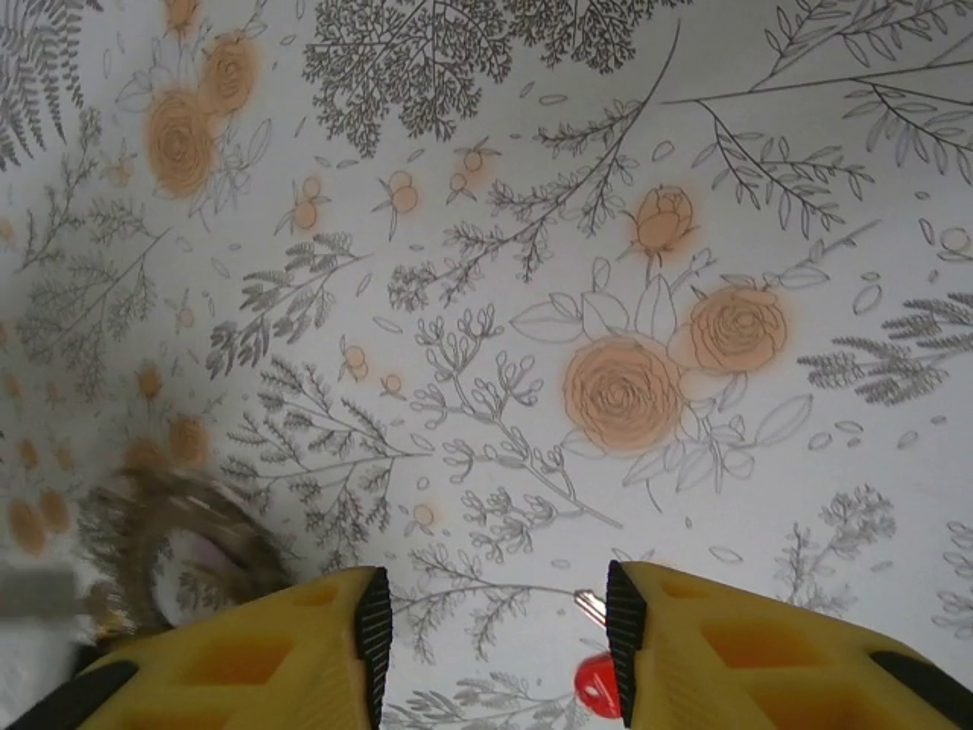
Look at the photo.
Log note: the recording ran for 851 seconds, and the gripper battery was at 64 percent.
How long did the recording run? 851 seconds
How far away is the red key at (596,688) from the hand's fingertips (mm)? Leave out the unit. 155
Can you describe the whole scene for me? A yellow gripper with dark ridged tips is held over a pale surface printed with orange flowers and grey leafy sprigs. A small red and metallic object is partly hidden by one of the fingers. A blurry brown ring-like shape and a greyish shape are at the left.
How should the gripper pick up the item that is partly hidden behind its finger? Move the finger clear, then pinch it gently by its sides
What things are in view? Yellow gripper fingers, a floral-patterned surface, a small red and metallic object, a blurry brown ring-like shape, a blurry greyish shape
